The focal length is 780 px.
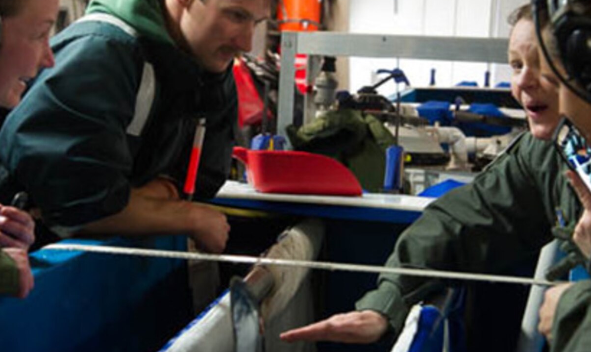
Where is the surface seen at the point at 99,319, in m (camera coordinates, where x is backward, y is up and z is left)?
(-1.62, -0.30, 0.41)

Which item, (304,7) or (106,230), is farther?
(304,7)

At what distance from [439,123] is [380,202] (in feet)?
10.2

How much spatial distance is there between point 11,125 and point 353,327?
2.57 ft

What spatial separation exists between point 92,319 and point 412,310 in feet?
2.16

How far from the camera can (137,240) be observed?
5.75 feet

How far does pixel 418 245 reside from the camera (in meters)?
1.77

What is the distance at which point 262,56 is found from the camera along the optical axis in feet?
25.4

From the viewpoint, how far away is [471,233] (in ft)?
5.86

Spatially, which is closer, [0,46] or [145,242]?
[0,46]

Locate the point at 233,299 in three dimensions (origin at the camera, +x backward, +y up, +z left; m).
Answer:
(-1.17, -0.19, 0.09)

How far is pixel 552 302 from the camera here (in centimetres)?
121

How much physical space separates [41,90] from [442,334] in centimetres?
91

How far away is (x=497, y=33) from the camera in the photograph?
9.79 m

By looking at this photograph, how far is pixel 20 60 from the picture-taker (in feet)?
4.22

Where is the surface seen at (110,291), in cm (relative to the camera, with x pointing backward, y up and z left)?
(-167, -25, 40)

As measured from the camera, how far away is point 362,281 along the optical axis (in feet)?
7.42

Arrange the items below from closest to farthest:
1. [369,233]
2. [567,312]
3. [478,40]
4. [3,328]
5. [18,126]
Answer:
[567,312] < [3,328] < [18,126] < [369,233] < [478,40]

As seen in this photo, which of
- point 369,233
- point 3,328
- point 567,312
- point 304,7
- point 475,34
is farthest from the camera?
point 475,34

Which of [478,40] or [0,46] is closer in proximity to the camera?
[0,46]

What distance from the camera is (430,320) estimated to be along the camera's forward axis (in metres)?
1.34

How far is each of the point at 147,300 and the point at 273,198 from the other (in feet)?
1.57

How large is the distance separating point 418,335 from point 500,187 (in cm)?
64
